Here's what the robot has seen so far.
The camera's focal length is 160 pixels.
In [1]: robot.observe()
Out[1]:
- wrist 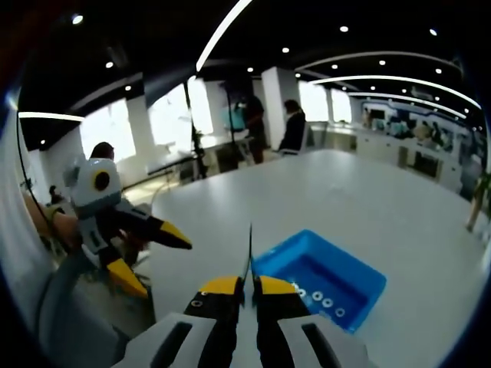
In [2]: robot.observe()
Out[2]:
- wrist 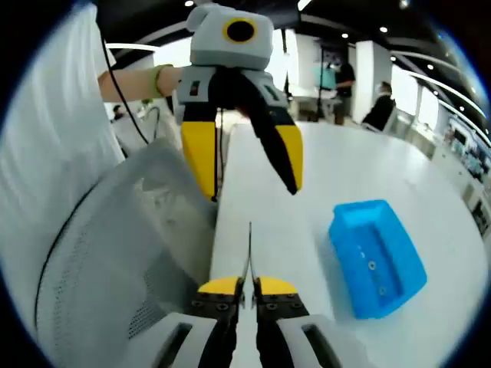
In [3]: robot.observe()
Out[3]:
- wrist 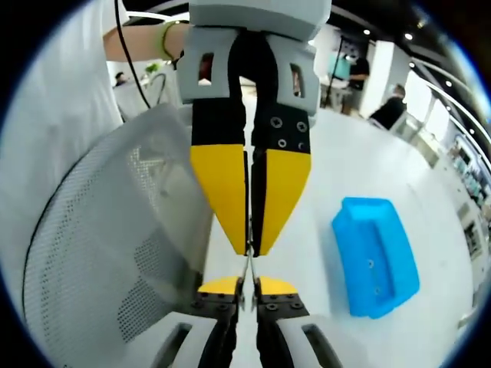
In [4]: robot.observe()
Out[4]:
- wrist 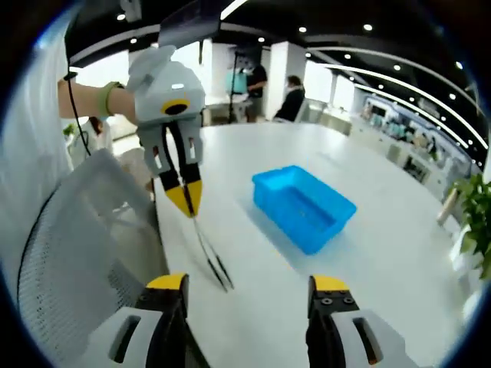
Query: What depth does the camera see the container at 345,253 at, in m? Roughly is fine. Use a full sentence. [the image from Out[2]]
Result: The depth at the container at 345,253 is 0.2 metres.
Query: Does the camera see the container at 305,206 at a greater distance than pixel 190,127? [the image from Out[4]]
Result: Yes
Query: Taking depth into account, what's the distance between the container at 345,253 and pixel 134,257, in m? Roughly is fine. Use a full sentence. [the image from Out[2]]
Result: The distance of the container at 345,253 from pixel 134,257 is about 0.3 metres.
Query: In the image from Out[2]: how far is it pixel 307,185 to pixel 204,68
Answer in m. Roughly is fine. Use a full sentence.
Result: In the real scene, pixel 307,185 and pixel 204,68 are separated by 0.3 metres, point to point.
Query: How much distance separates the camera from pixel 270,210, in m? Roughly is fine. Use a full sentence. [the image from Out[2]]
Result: The depth at pixel 270,210 is 0.3 metres.
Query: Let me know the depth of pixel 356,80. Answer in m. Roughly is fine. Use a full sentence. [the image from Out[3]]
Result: Measured from the camera, pixel 356,80 is 1.3 metres away.
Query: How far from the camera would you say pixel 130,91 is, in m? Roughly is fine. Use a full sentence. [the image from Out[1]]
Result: The depth at pixel 130,91 is 2.6 metres.
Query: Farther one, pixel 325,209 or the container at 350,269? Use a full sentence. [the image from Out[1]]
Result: Of the two, pixel 325,209 and the container at 350,269, the farther is pixel 325,209.
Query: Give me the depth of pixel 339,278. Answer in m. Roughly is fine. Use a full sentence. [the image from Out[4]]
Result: The distance between the lens and pixel 339,278 is 0.2 metres.
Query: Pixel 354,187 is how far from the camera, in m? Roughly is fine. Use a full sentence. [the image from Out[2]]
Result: The range from the camera to pixel 354,187 is 0.3 metres.
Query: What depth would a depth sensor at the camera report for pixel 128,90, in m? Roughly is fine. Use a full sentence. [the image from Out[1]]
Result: The distance between the lens and pixel 128,90 is 2.6 metres.
